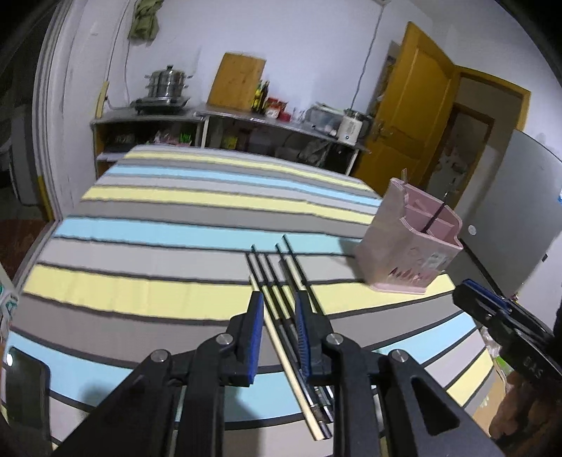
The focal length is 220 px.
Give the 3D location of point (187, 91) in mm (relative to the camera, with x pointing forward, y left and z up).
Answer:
(1187, 655, 1082)

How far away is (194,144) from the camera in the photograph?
1.096 m

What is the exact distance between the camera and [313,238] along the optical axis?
0.346 m

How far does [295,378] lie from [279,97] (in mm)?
1690

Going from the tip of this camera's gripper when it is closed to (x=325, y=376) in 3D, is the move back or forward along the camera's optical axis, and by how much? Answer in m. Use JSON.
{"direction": "back", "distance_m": 0.068}

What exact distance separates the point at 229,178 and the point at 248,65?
4.253 feet

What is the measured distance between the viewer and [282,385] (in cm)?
16.2

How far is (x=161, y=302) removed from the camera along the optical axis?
192 millimetres

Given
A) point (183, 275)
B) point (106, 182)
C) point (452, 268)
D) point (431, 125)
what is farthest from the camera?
point (431, 125)

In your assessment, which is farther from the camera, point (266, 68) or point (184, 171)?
point (266, 68)

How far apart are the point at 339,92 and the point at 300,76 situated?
35.7cm

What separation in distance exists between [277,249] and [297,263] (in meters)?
0.036

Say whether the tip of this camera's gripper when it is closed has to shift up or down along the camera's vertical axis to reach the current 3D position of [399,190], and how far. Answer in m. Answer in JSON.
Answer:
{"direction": "up", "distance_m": 0.102}

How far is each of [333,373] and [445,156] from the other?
3.979 meters

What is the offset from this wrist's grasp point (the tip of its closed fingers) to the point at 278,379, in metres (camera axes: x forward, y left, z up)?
(0.036, -0.001, -0.089)

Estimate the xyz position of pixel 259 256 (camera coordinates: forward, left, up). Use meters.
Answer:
(0.282, 0.024, -0.020)

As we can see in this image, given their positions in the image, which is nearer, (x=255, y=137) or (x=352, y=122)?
(x=352, y=122)

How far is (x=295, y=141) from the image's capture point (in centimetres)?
155.4

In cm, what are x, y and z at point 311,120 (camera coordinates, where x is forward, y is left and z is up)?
(145.1, -25.8, 91.3)

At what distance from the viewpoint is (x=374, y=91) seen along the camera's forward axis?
4.622 feet

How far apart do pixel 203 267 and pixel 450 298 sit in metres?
0.445

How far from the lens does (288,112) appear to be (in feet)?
4.736

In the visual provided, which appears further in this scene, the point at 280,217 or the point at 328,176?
the point at 328,176

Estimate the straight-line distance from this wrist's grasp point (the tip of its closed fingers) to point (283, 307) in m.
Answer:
0.106

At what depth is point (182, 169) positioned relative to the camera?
0.419 meters

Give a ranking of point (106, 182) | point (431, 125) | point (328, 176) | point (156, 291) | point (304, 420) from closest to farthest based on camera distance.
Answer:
point (304, 420) → point (156, 291) → point (106, 182) → point (328, 176) → point (431, 125)

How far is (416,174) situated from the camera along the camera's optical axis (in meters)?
1.670
